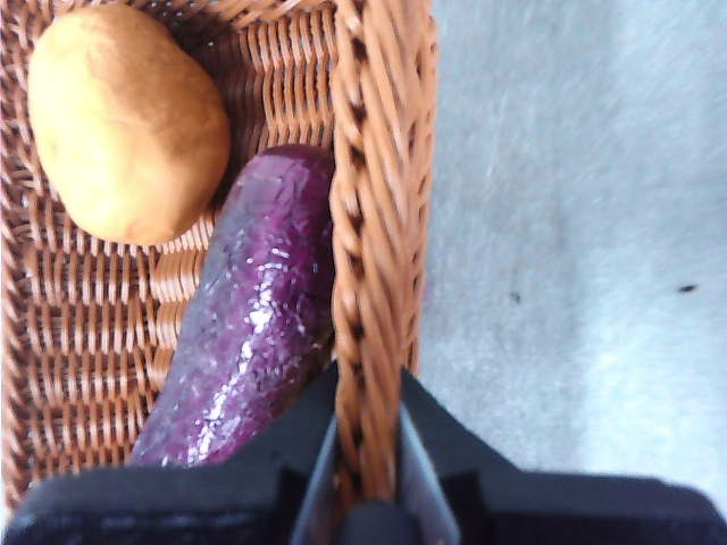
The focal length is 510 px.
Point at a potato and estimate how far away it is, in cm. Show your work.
Location: (126, 119)
Opposite edges: (45, 172), (206, 73)
Size in pixels = sqrt((206 - 45)^2 + (172 - 73)^2) = 189 px
Real size: about 6.3 cm
Distance = focal length * real size / size in pixels = 510 * 6.3 / 189 = 17.0 cm
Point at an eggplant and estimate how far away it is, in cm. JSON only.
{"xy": [244, 342], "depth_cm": 12.4}
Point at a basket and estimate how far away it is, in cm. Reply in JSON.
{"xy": [381, 170], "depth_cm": 9.6}
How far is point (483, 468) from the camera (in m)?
0.081
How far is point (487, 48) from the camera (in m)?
0.197
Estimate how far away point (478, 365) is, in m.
0.197
